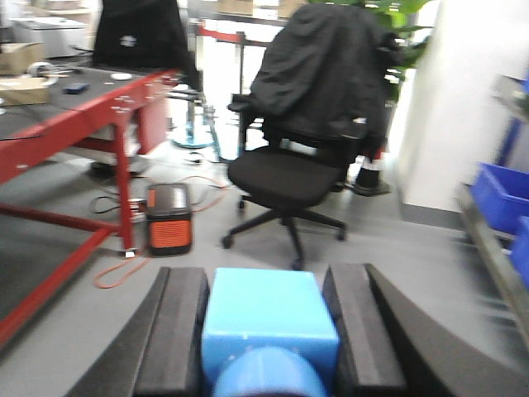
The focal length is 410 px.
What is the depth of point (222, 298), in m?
0.095
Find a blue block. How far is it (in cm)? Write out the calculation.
Position in the image: (259, 308)
Edges: (204, 325), (335, 332)
Span in the image = sqrt((335 - 204)^2 + (332 - 325)^2) = 131 px
Real span: about 2.8 cm
Distance = focal length * real span / span in the image = 410 * 2.8 / 131 = 8.8 cm
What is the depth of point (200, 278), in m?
0.101
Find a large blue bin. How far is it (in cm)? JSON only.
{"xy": [500, 189], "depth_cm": 167.3}
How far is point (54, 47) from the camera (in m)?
1.943
